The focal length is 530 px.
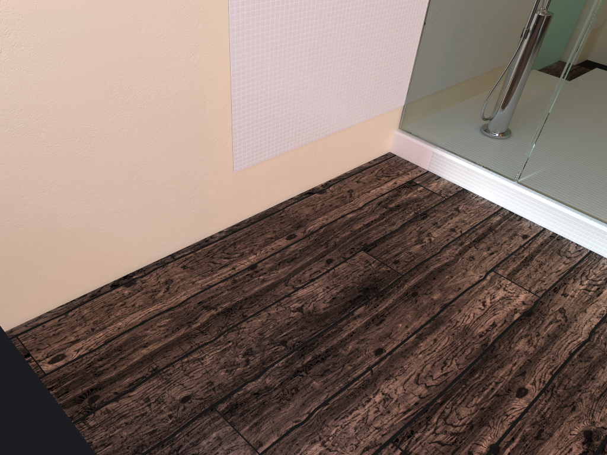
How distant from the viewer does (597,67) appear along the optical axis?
192cm

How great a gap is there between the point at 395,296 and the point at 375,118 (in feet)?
3.21

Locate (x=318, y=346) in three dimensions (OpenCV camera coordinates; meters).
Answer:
(0.05, 0.33, 1.74)

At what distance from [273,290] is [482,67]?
1.30 metres

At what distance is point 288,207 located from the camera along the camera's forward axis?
2338mm

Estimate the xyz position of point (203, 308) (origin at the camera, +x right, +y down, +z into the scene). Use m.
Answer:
(-0.35, 0.21, 1.84)

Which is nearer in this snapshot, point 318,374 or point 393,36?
point 318,374

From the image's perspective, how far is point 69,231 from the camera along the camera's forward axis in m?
1.65

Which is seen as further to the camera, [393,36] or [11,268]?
[393,36]

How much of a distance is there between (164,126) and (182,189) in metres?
0.28

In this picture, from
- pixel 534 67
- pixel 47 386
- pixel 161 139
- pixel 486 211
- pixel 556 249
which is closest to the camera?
pixel 47 386

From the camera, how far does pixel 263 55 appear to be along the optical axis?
1800 millimetres

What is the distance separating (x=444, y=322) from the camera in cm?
186

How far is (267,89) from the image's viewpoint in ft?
6.23

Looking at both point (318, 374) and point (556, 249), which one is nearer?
point (318, 374)

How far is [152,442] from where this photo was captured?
146 cm

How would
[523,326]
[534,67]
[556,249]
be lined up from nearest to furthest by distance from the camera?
[523,326] < [534,67] < [556,249]

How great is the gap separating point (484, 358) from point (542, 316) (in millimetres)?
336

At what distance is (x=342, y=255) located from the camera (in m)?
2.10

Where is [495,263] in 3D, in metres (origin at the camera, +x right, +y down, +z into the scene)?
(0.78, 0.06, 2.13)

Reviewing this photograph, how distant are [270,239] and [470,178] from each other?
104cm

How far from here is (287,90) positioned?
1.98 metres

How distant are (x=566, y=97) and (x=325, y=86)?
3.08 ft
